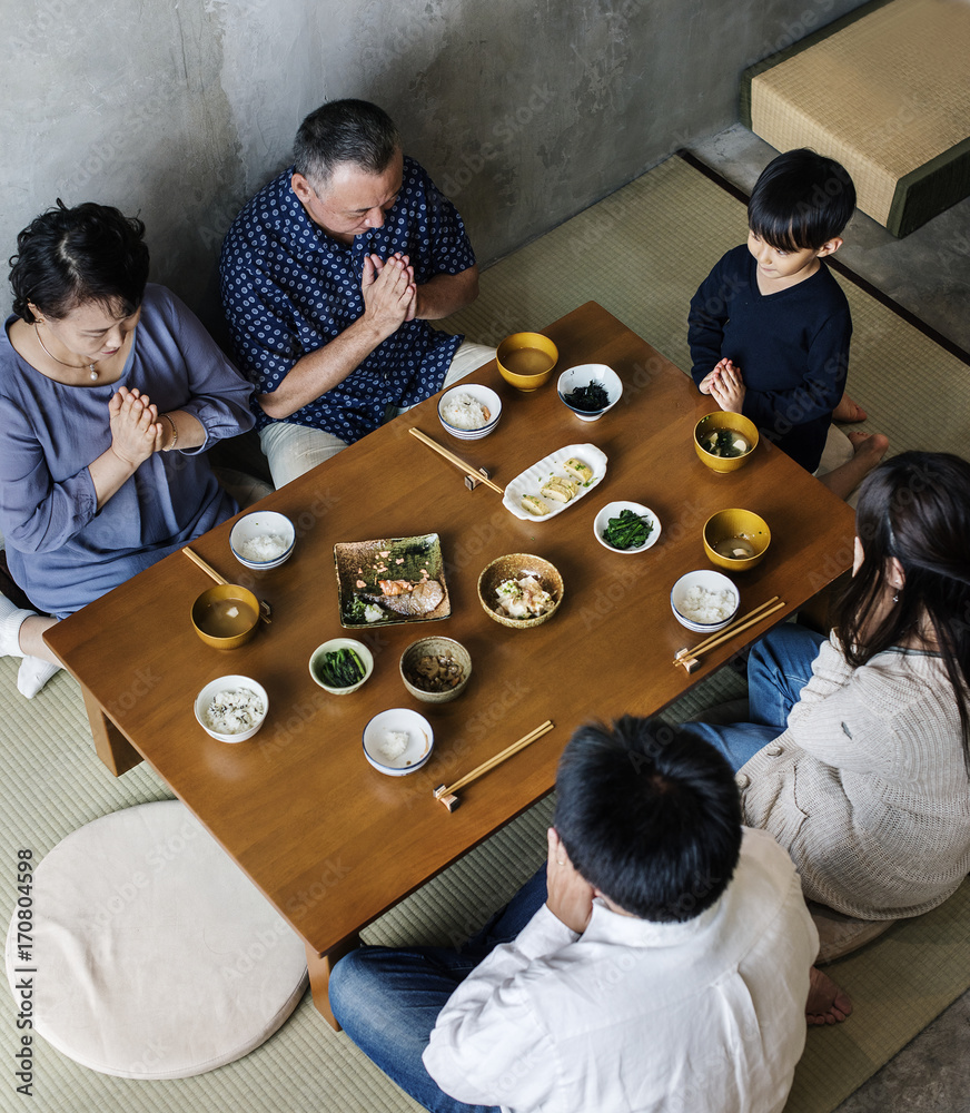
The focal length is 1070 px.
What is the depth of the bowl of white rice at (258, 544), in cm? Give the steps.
Edges: (229, 540), (295, 540)
True span: about 14.0 cm
Apparent span = 295 - 229 = 66 px
Depth = focal length * true span / apparent span = 1070 * 14.0 / 66 = 227.0 cm
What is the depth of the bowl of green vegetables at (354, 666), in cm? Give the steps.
Edges: (308, 666), (373, 666)
True span: about 12.7 cm
Apparent span = 373 - 308 = 65 px
Depth = focal length * true span / apparent span = 1070 * 12.7 / 65 = 209.1 cm
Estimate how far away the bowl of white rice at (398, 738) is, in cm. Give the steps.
Edges: (362, 742), (433, 742)
True span: about 13.5 cm
Apparent span = 433 - 362 = 71 px
Depth = focal length * true span / apparent span = 1070 * 13.5 / 71 = 203.5 cm
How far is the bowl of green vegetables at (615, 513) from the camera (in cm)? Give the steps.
Edges: (593, 527), (661, 527)
True span: about 14.7 cm
Apparent span = 661 - 593 = 68 px
Depth = focal length * true span / apparent span = 1070 * 14.7 / 68 = 231.3 cm
